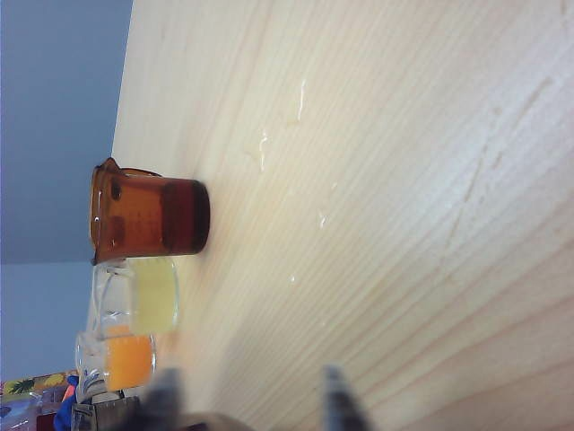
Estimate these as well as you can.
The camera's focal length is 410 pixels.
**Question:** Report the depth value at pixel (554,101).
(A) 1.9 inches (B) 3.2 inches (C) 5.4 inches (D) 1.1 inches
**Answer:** B

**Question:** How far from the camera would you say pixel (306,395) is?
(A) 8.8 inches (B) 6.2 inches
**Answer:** B

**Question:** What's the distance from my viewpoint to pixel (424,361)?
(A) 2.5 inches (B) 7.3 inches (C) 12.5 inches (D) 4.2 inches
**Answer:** D

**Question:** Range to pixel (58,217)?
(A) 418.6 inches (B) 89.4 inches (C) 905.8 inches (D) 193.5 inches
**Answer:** B

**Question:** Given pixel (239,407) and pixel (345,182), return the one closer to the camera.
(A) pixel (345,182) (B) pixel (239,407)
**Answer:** A

